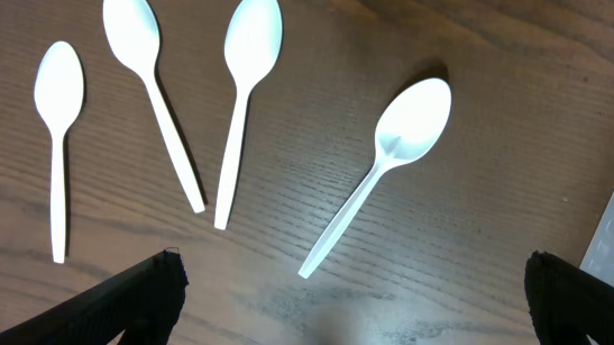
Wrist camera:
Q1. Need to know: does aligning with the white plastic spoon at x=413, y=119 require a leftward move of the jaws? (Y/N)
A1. N

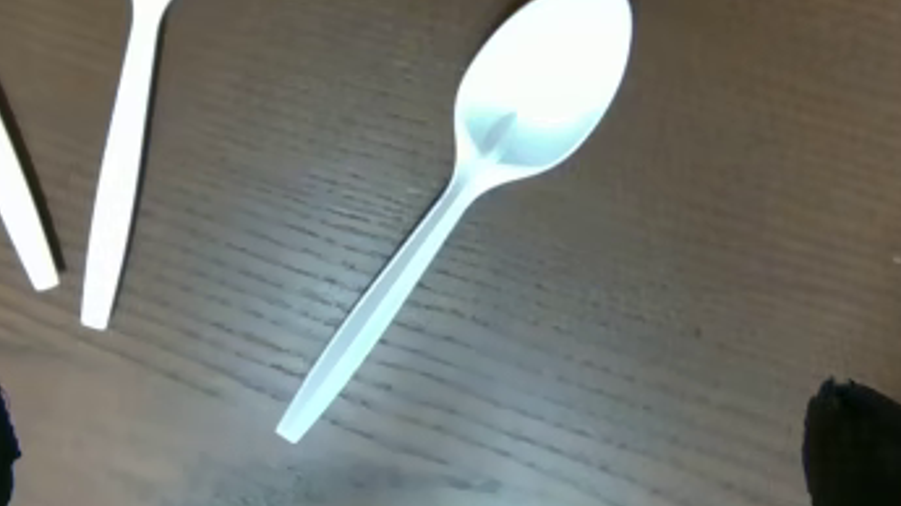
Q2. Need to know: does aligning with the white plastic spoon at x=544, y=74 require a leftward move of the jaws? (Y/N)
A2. N

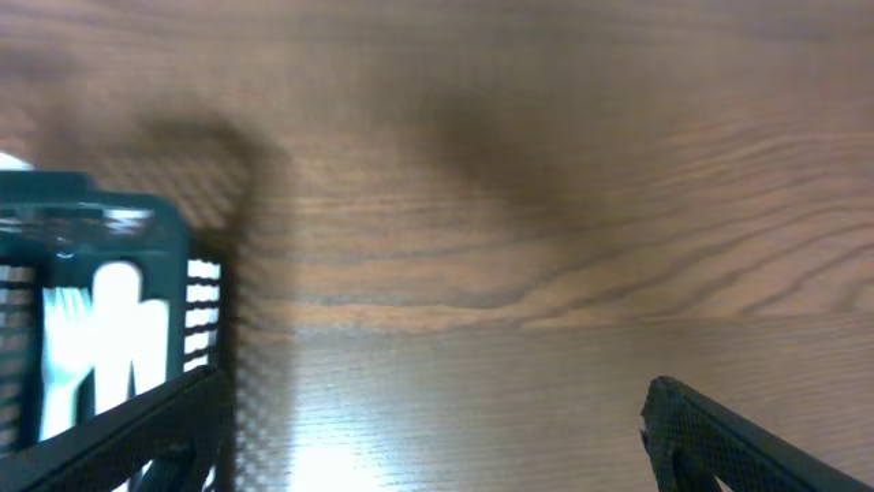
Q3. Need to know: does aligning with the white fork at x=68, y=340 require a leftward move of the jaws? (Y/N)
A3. Y

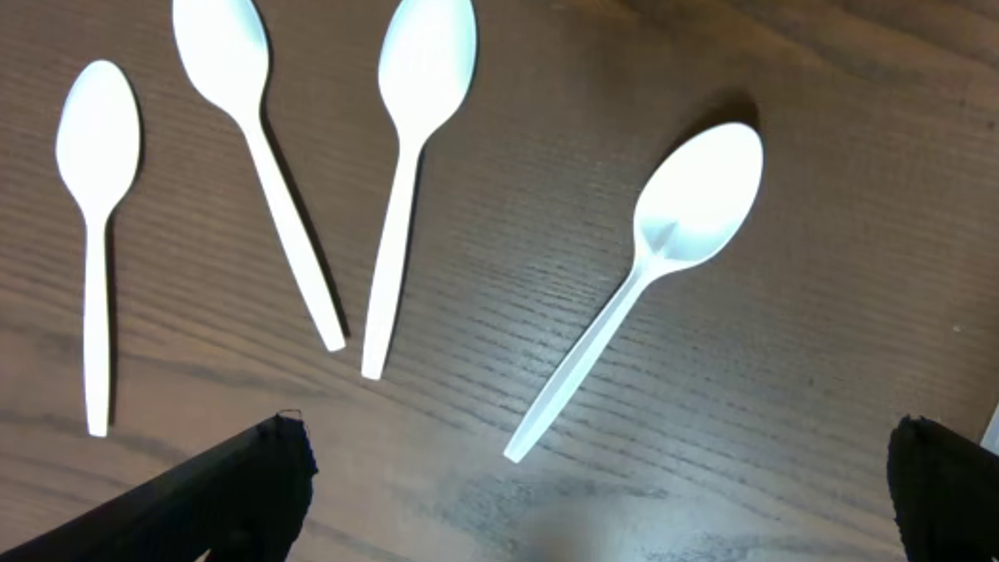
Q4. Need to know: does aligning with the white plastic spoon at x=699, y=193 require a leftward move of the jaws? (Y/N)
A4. N

